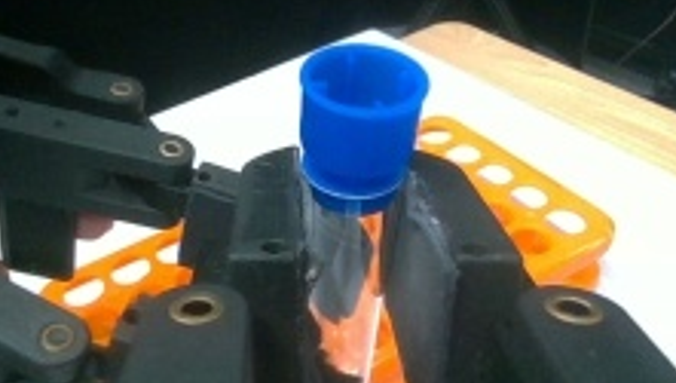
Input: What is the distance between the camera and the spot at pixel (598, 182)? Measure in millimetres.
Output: About 413 millimetres
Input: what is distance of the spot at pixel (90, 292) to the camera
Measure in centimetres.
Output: About 29.8 centimetres
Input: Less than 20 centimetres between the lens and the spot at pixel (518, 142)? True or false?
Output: False
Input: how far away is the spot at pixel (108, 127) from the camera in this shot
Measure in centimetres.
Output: About 14.3 centimetres
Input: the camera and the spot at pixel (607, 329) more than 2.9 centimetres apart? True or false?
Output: True
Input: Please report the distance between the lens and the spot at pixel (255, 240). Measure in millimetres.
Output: About 74 millimetres
